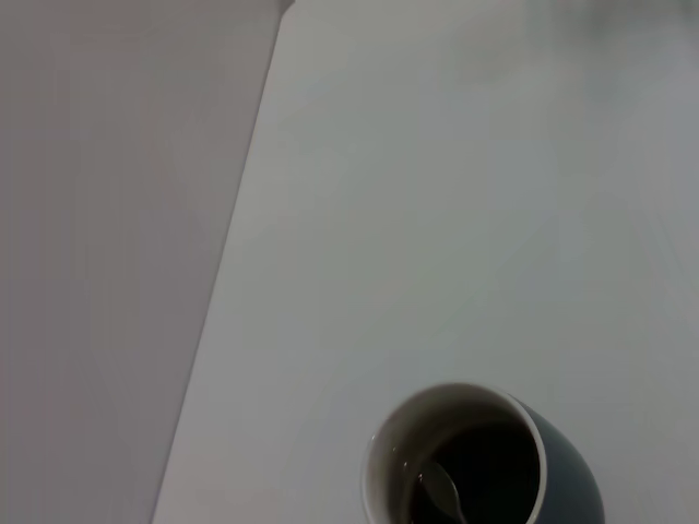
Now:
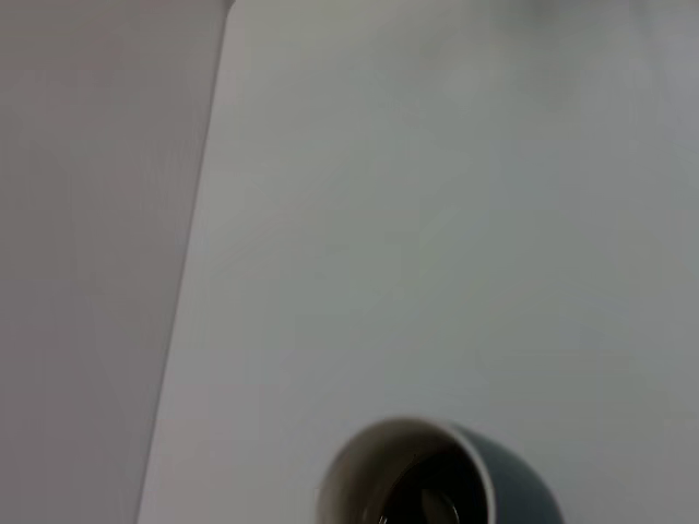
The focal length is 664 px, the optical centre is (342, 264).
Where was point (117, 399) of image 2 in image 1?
[157, 359]
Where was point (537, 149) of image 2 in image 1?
[576, 155]
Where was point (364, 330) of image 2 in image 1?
[397, 312]
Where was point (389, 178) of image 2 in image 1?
[430, 174]
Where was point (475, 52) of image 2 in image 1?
[521, 64]
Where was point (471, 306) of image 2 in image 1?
[502, 295]
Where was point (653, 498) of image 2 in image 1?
[666, 476]
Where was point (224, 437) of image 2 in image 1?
[255, 403]
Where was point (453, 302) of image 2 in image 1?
[486, 291]
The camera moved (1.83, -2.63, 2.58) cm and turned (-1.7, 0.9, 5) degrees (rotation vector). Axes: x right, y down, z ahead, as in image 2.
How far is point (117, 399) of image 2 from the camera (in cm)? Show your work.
Match in image 1: (157, 359)
Lens distortion: small
With the camera's turn undone = (157, 359) rotated by (1.7, -0.9, -5) degrees = (155, 356)
Parallax in y = 356 - 399 = -43 px
Pixels from centre = 356 - 264 = 92 px
Depth = (focal length * move down - pixels from centre * move ahead) / parallax = (664 * (-2.63) - 92 * 2.58) / (-43) = (-1746.32 - 237.36) / (-43) = -1983.68 / (-43) = 46.1 cm
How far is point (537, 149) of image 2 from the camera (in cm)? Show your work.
Match in image 1: (576, 155)
Lens distortion: small
With the camera's turn undone = (576, 155) rotated by (1.7, -0.9, -5) degrees = (554, 116)
Parallax in y = 116 - 149 = -33 px
Pixels from centre = 116 - 264 = -148 px
Depth = (focal length * move down - pixels from centre * move ahead) / parallax = (664 * (-2.63) - (-148) * 2.58) / (-33) = (-1746.32 - (-381.84)) / (-33) = -1364.48 / (-33) = 41.3 cm
